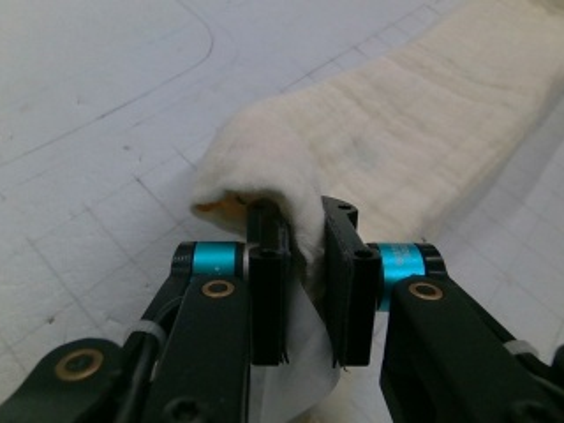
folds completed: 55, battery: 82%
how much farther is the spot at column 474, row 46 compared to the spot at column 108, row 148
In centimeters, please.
about 5.2 centimeters
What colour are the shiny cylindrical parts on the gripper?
They are bright blue, close to turquoise.
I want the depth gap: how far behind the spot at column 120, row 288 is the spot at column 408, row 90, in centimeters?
about 4.9 centimeters
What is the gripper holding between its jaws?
A cream-coloured cloth
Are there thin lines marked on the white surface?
Yes, there are.
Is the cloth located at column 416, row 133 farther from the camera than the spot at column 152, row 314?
yes
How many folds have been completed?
55 folds have been completed.
